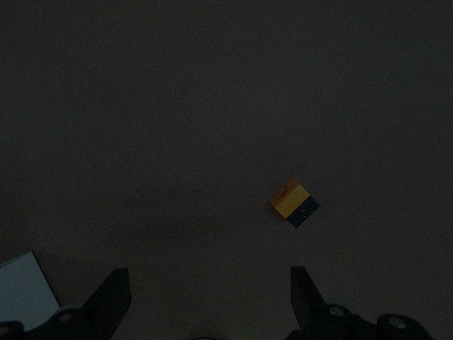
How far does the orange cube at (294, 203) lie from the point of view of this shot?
0.562 metres from the camera.
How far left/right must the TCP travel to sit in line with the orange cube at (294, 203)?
I'd say 0.151 metres right.
